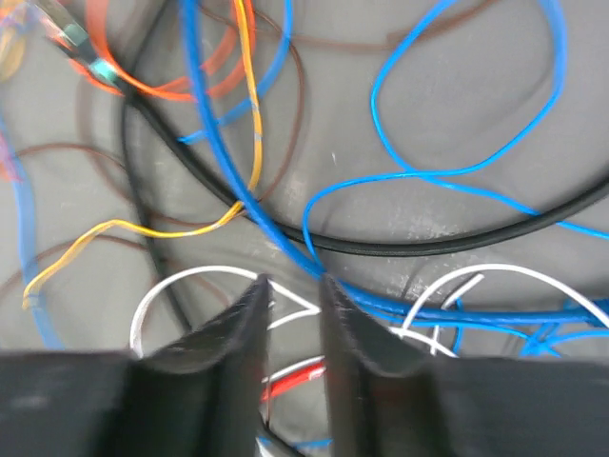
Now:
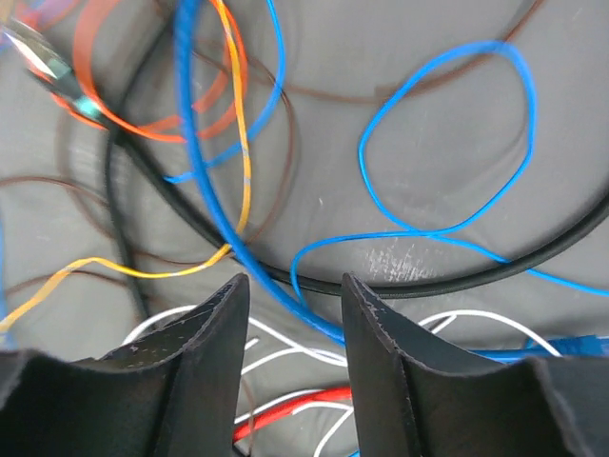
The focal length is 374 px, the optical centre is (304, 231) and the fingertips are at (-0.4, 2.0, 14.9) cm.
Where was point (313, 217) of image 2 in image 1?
[325, 170]
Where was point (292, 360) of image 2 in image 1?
[309, 323]
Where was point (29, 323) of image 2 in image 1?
[58, 285]
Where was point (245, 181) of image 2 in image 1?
[255, 137]
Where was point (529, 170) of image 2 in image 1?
[558, 110]
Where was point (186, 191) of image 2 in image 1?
[199, 151]
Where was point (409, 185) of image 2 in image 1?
[425, 132]
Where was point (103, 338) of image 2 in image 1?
[123, 300]
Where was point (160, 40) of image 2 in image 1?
[169, 1]
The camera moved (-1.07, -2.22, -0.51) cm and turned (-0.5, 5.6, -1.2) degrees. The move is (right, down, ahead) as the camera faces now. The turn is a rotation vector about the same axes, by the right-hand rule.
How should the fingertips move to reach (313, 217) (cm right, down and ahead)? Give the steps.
Match in image 1: (325, 170)
Lens distortion: small
Without the rotation = (325, 170) rotated by (0.5, -5.6, 1.2) degrees = (290, 167)
Shift in y = 167 - 217 = -50 px
Pixels from centre = 167 - 231 = -64 px
Depth = (focal length * move down - pixels from centre * move ahead) / shift = (374 * (-2.22) - (-64) * (-0.51)) / (-50) = (-830.28 - 32.64) / (-50) = -862.92 / (-50) = 17.3 cm
Right of the camera = (x - centre x) * depth / focal length = (313 - 304) * 17.3 / 374 = 0.4 cm
Down from the camera = (y - centre y) * depth / focal length = (217 - 231) * 17.3 / 374 = -0.6 cm
From the fingertips = (right, down, depth) - fingertips = (0.4, -0.6, 17.3) - (-0.4, 2.0, 14.9) = (0.8, -2.6, 2.4) cm
Is that point where the fingertips would close? no
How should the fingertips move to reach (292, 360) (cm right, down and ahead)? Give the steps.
Match in image 1: (309, 323)
Lens distortion: small
Without the rotation = (309, 323) rotated by (0.5, -5.6, 1.2) degrees = (270, 320)
Shift in y = 320 - 360 = -40 px
Pixels from centre = 320 - 231 = 89 px
Depth = (focal length * move down - pixels from centre * move ahead) / shift = (374 * (-2.22) - 89 * (-0.51)) / (-40) = (-830.28 - (-45.39)) / (-40) = -784.89 / (-40) = 19.6 cm
Right of the camera = (x - centre x) * depth / focal length = (292 - 304) * 19.6 / 374 = -0.6 cm
Down from the camera = (y - centre y) * depth / focal length = (360 - 231) * 19.6 / 374 = 6.8 cm
From the fingertips = (right, down, depth) - fingertips = (-0.6, 6.8, 19.6) - (-0.4, 2.0, 14.9) = (-0.2, 4.8, 4.7) cm
Is that point where the fingertips would close? no
